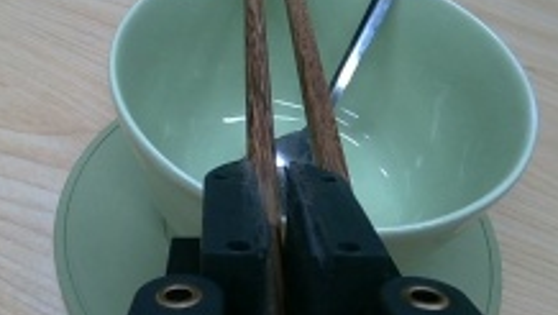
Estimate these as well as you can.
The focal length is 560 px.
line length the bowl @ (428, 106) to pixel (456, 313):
142 mm
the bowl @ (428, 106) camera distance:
203 mm
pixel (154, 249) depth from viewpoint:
186 mm
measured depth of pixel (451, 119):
194 mm
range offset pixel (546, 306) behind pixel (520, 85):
32 mm
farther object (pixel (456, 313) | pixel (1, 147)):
Pixel (1, 147)
